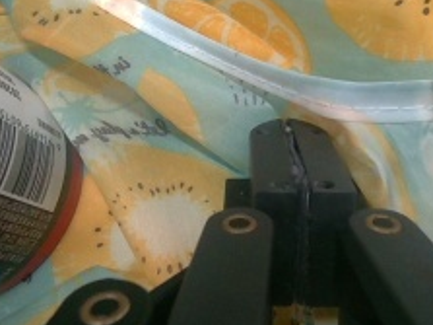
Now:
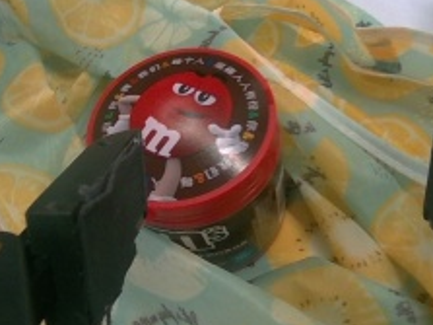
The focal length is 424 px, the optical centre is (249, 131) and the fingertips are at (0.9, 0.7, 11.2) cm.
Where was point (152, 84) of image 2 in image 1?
out of view
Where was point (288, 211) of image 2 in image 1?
[86, 182]
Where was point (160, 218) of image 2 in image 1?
out of view
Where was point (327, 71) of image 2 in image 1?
out of view
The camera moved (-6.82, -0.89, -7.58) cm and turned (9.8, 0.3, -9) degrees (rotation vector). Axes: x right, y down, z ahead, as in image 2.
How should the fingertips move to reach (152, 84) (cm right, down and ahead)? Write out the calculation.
Match in image 1: out of view, so can't triangulate
Depth by eye ≈ 14.8 cm
Right of the camera = (x - centre x) · depth / focal length = (152 - 249) · 14.8 / 424 = -3.4 cm
Down from the camera = (y - centre y) · depth / focal length = (84 - 131) · 14.8 / 424 = -1.6 cm
From the fingertips = (right, down, depth) - fingertips = (-3.4, -1.6, 14.8) - (0.9, 0.7, 11.2) = (-4.3, -2.3, 3.6) cm
If I closed now, would that point be between the fingertips? no
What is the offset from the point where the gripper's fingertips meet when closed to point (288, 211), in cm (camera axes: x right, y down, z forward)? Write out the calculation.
Match in image 1: (86, 182)
Lens distortion: small
With the camera's turn undone = (86, 182) rotated by (-9.8, -0.3, 9) degrees = (66, 230)
Disparity in x = 66 - 288 = -222 px
Pixels from centre = 66 - 249 = -183 px
Depth = (focal length · move right - pixels from centre · move ahead) / disparity = (424 · (-6.82) - (-183) · (-7.58)) / (-222) = (-2891.68 - 1387.14) / (-222) = -4278.82 / (-222) = 19.3 cm
Right of the camera = (x - centre x) · depth / focal length = (288 - 249) · 19.3 / 424 = 1.8 cm
Down from the camera = (y - centre y) · depth / focal length = (211 - 131) · 19.3 / 424 = 3.6 cm
From the fingertips = (right, down, depth) - fingertips = (1.8, 3.6, 19.3) - (0.9, 0.7, 11.2) = (0.9, 2.9, 8.1) cm
If I closed now, would that point be between the fingertips? no
